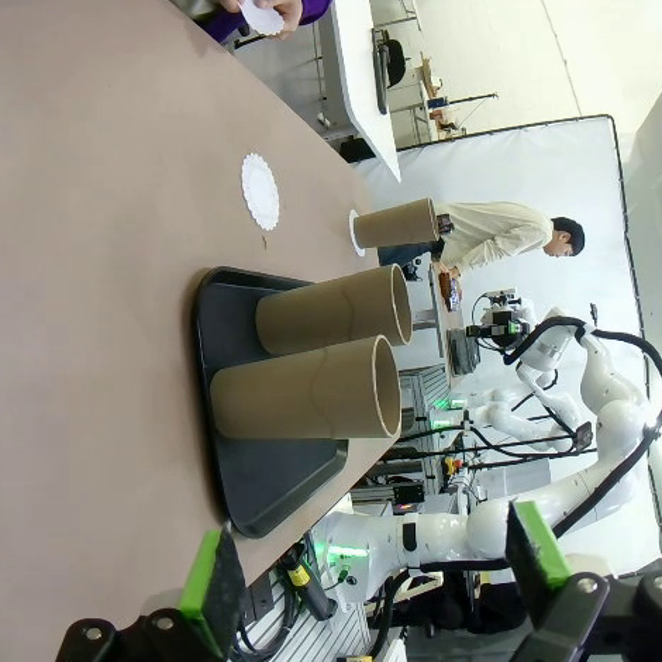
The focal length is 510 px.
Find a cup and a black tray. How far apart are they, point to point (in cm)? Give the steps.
Cup: pixel (335, 390), depth ~ 38.4 cm
Black tray: pixel (264, 478), depth ~ 50.8 cm
Gap in the image plane ~ 13.6 cm
Depth gap = 50.8 - 38.4 = 12.4 cm
Total distance = sqrt(gap in the image plane**2 + depth gap**2) = sqrt(13.6**2 + 12.4**2) = 18.4 cm
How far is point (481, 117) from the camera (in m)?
3.72
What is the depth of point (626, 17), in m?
3.22
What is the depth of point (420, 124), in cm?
382.2
